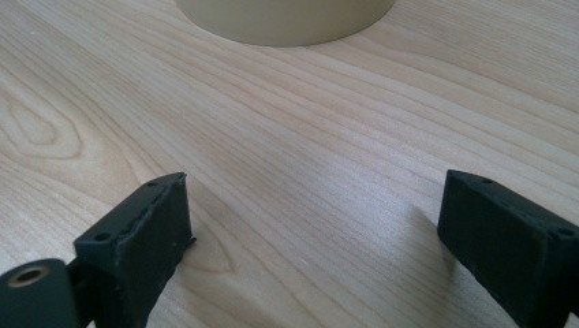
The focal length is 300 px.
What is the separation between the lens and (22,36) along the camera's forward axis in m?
0.147

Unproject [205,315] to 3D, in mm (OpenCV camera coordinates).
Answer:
(-25, 45, 89)

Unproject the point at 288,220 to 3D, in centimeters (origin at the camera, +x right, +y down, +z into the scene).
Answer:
(0.0, 1.9, 10.3)

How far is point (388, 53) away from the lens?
0.141 metres

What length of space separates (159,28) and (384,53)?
0.114 meters

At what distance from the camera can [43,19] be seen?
153mm

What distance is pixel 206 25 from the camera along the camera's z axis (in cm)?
14.7

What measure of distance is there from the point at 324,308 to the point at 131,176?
0.082 m

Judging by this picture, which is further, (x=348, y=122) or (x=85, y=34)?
(x=85, y=34)

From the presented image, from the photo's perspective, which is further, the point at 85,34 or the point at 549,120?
the point at 85,34

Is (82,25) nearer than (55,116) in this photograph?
No

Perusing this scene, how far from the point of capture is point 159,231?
0.067 metres

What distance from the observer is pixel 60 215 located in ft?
0.338

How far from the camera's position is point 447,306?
90mm

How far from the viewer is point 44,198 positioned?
0.106 m

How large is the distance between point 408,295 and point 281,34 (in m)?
0.118

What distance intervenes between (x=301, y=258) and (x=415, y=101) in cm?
8.3

